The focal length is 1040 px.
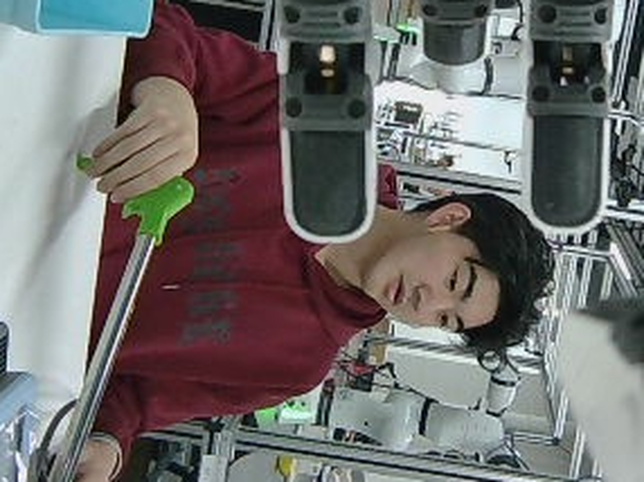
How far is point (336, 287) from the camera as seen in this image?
147.3 cm

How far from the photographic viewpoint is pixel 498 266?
4.411 feet

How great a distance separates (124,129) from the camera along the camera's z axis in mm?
1081

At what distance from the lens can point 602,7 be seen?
0.656 feet

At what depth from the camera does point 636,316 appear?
0.361 feet

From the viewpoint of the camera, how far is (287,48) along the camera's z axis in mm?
204

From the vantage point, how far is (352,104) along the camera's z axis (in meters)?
0.21

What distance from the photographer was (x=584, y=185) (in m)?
0.23

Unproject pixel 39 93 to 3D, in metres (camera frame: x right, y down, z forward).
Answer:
(-0.259, -0.138, 0.999)

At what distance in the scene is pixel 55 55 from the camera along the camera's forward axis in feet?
3.33
